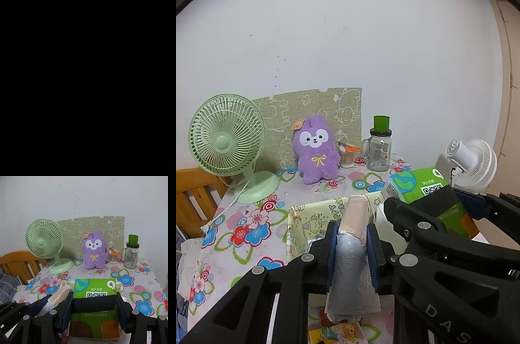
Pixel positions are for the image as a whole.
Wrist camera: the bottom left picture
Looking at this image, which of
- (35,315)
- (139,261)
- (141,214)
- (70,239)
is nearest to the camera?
(35,315)

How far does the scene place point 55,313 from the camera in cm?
7.1

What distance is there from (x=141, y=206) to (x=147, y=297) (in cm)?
51.5

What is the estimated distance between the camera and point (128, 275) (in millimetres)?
433

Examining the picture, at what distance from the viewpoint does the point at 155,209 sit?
402mm

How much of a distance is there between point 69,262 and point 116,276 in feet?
1.015

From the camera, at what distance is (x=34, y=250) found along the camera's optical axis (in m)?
0.446

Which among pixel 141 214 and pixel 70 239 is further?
pixel 70 239

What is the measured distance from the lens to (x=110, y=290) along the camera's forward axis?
99 mm

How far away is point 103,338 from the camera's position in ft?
0.212

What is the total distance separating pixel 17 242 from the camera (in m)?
0.727

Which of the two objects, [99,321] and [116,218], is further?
[116,218]

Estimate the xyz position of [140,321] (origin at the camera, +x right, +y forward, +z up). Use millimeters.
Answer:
(44, 52, -48)

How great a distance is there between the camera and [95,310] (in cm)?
8.5

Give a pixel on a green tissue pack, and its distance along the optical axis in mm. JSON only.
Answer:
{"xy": [95, 309], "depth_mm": 86}

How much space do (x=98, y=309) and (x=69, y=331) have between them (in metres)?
0.039

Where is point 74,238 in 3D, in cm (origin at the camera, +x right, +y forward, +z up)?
(-6.8, 62.3, 14.6)

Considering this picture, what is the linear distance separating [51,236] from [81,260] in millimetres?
298
